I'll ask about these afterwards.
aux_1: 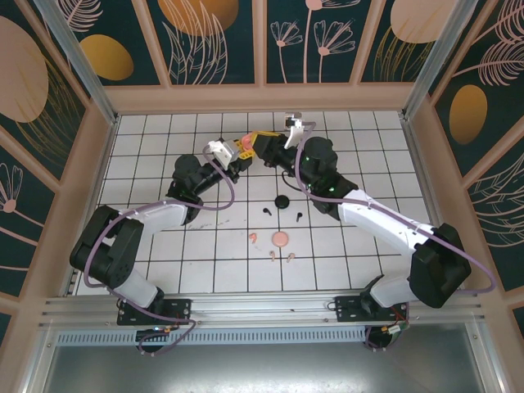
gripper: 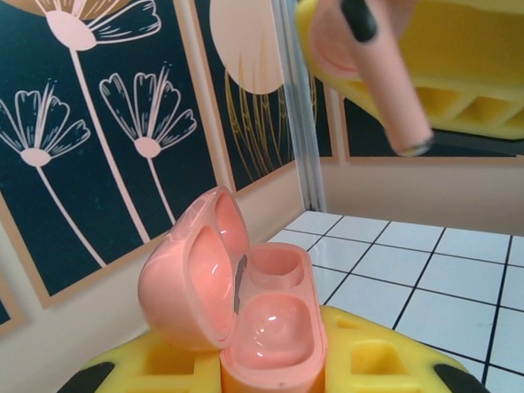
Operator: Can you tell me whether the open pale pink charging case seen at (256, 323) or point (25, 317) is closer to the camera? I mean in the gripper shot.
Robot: The open pale pink charging case seen at (256, 323).
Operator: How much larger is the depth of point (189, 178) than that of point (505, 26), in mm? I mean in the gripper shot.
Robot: 519 millimeters.
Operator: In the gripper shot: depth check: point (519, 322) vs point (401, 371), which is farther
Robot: Point (519, 322).
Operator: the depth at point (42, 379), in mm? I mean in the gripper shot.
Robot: 428 millimeters.
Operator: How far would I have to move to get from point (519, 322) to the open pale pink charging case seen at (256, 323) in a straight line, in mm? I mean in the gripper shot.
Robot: 456 millimeters.
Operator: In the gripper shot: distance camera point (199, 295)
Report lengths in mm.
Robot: 67 millimeters.
